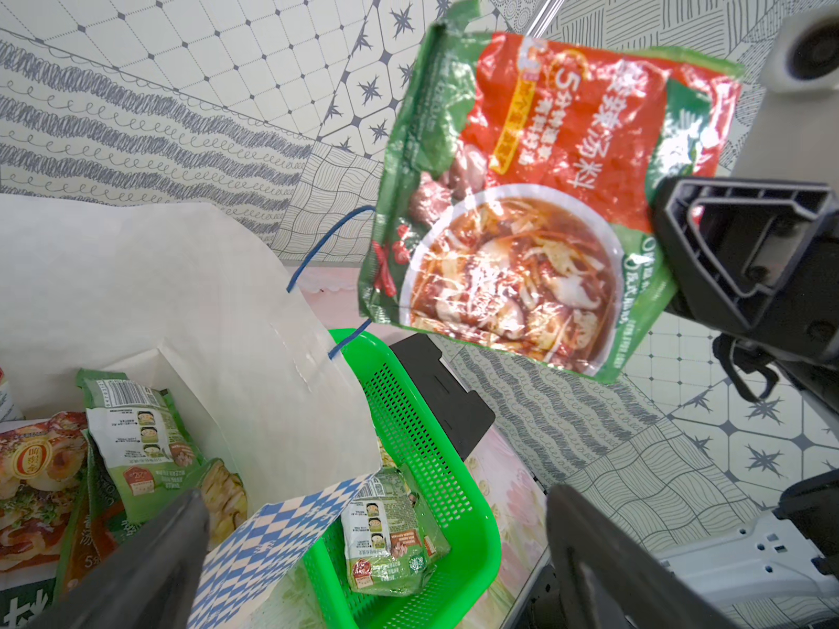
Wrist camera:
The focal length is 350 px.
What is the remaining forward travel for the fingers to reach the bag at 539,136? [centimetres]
8.9
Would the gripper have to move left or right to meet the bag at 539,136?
right
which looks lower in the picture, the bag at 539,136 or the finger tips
the finger tips
